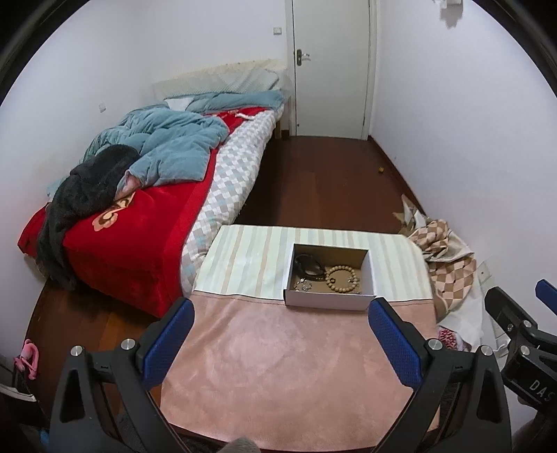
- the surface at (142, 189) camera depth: 0.710 m
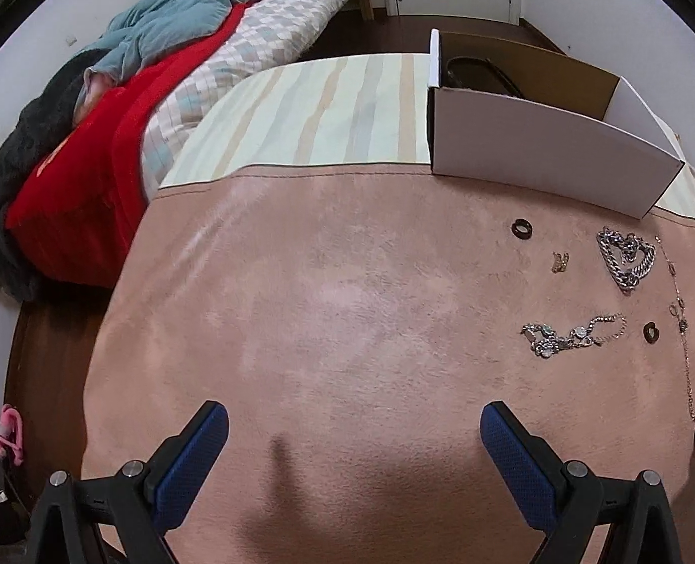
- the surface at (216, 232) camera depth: 0.207 m
